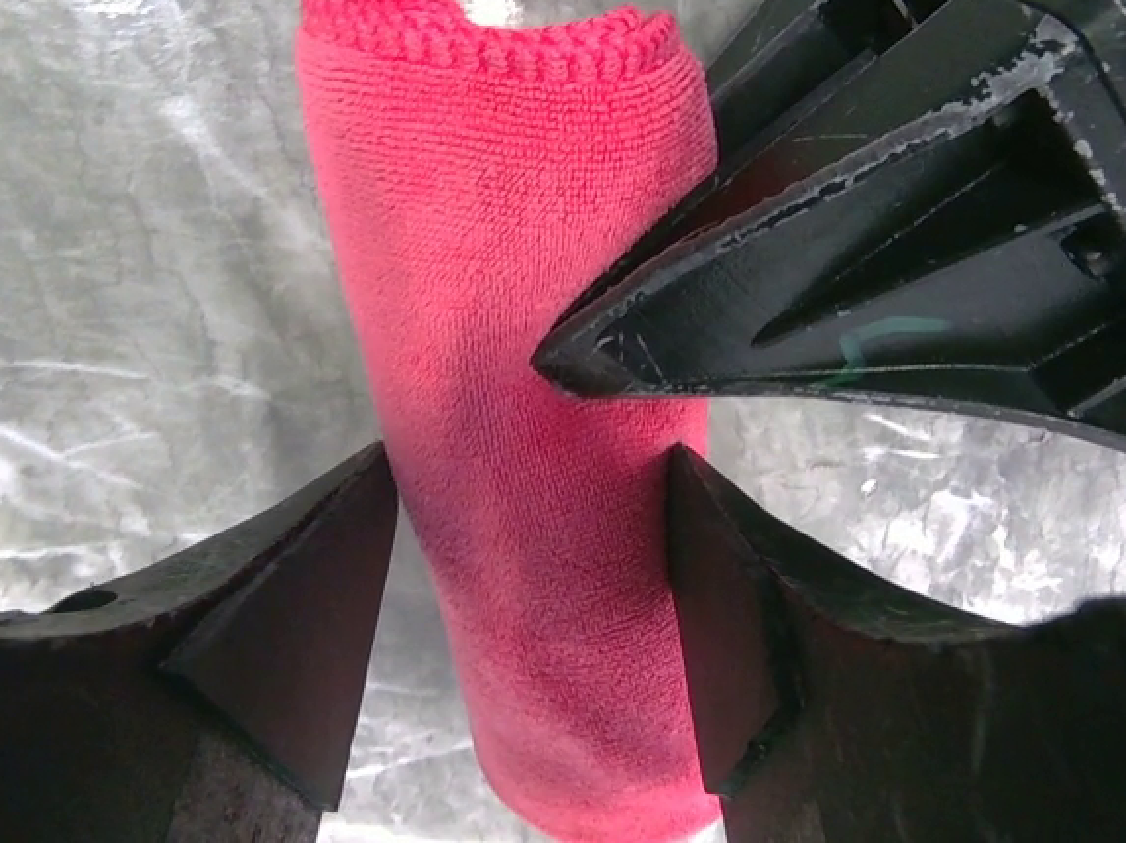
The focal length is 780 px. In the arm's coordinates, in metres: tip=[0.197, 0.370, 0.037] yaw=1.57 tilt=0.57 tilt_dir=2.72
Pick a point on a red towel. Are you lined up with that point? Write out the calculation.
Red towel: pixel (500, 392)
Where the gripper would land: (526, 463)
Offset right in the image ≈ -0.008 m
Offset up in the image ≈ 0.021 m
Image right, in the arm's axes = (cos(yaw), sin(yaw)) = (cos(1.57), sin(1.57)) = (0.001, 1.000)
Image up, in the arm's axes = (-sin(yaw), cos(yaw)) = (-1.000, 0.001)
Move = offset right × image right + offset up × image up = -0.008 × (0.001, 1.000) + 0.021 × (-1.000, 0.001) = (-0.021, -0.008) m
Target = tip + move = (0.197, 0.370) + (-0.021, -0.008) = (0.176, 0.362) m
Distance to move = √((-0.021)² + (-0.008)²) = 0.022 m
Lined up (within 0.02 m)? 0.022 ≥ 0.02, so no
